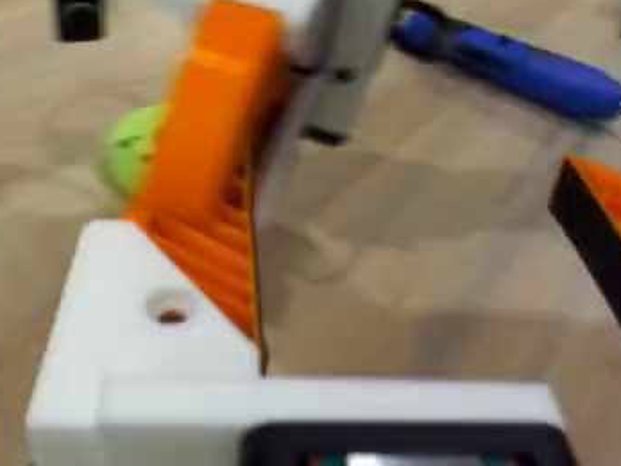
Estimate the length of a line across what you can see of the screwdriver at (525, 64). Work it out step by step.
True size ≈ 4.3 cm
Edges: (515, 93), (533, 46)
Size in the image = sqrt((533 - 515)^2 + (93 - 46)^2) = 50 px
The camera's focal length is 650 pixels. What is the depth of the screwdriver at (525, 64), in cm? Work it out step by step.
Depth = focal length * true size / size in the image = 650 * 4.3 / 50 = 55.9 cm
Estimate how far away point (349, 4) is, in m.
0.216
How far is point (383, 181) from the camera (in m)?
0.461
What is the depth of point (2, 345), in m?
0.310
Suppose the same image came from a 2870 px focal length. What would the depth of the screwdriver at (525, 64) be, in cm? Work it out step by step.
Depth = focal length * true size / size in the image = 2870 * 4.3 / 50 = 246.8 cm
